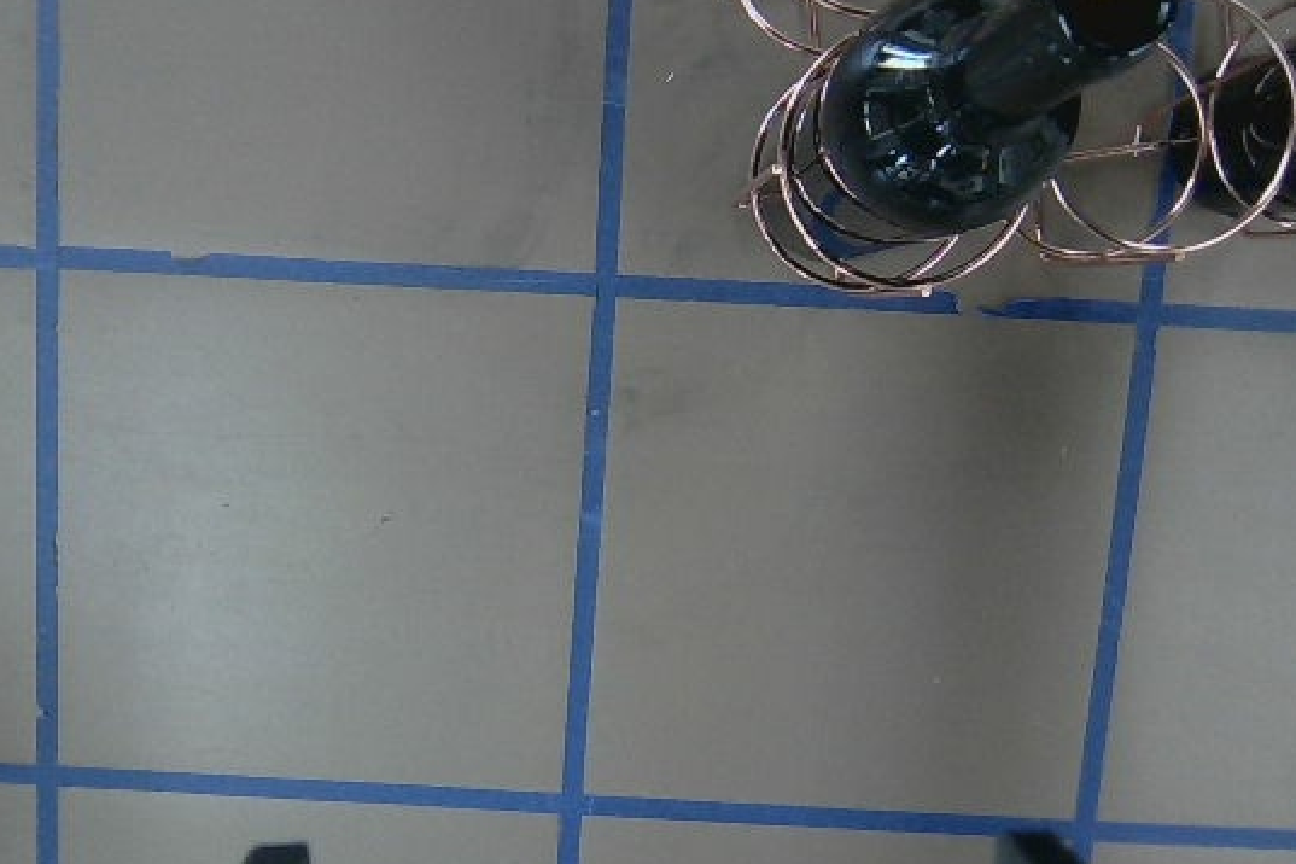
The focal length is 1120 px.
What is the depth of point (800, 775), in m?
0.52
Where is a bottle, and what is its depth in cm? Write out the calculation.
Pixel: (952, 102)
Opposite edges: (880, 10), (1063, 156)
Size in pixels = sqrt((1063 - 880)**2 + (156 - 10)**2) = 234 px
Real size ~ 6.7 cm
Depth = focal length * real size / size in pixels = 1120 * 6.7 / 234 = 32.1 cm
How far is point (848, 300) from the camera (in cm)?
48.7
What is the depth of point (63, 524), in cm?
50.5
